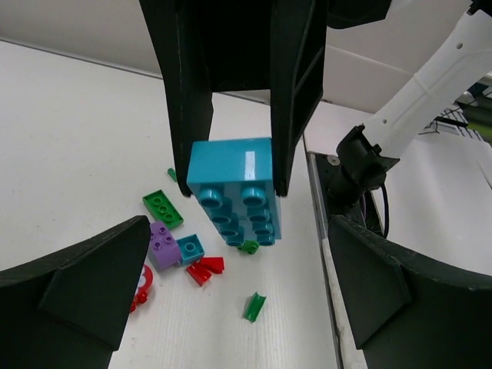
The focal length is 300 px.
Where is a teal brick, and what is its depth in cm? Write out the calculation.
Pixel: (234, 192)
Opposite edges: (194, 195), (273, 191)
Span in the image = √((273 - 194)² + (195 - 191)²) = 79 px
True span ≈ 3.0 cm
Distance = focal length · true span / span in the image = 300 · 3.0 / 79 = 11.4 cm
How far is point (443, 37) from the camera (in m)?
0.66
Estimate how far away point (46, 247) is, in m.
0.38
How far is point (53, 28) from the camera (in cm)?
62.0
